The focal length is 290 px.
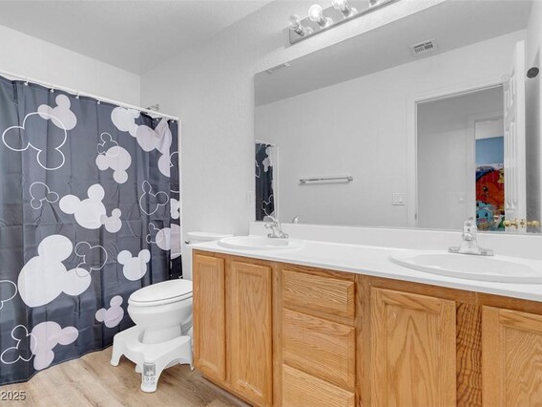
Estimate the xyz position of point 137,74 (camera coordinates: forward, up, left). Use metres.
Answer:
(3.05, 1.36, 1.40)

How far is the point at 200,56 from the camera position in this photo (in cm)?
246

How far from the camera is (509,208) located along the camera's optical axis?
4.11ft

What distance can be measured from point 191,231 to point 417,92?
203 centimetres

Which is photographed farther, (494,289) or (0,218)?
(0,218)

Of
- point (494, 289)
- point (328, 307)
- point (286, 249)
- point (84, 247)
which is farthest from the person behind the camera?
point (84, 247)

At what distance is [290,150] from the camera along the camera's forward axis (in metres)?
1.94

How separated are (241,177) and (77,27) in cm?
173

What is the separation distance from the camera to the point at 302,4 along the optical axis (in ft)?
6.07

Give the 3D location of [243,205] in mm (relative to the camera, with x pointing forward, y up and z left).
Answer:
(2179, -19, 205)

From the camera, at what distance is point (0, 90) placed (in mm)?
1750

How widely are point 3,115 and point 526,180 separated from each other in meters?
2.80

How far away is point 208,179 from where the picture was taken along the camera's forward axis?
2414 mm

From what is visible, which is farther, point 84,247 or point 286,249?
point 84,247

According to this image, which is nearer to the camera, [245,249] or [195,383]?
[245,249]

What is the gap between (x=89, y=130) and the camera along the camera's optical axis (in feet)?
6.89

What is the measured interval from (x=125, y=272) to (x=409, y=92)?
2.33 metres

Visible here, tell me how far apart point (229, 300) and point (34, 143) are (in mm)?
1605

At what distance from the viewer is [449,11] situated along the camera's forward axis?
136cm

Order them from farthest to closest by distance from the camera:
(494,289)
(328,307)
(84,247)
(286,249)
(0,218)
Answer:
(84,247) → (0,218) → (286,249) → (328,307) → (494,289)

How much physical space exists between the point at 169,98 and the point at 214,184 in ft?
3.47

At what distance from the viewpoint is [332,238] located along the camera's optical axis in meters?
1.72

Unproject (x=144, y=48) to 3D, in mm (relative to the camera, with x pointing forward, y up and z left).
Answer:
(2562, 1375, 1119)
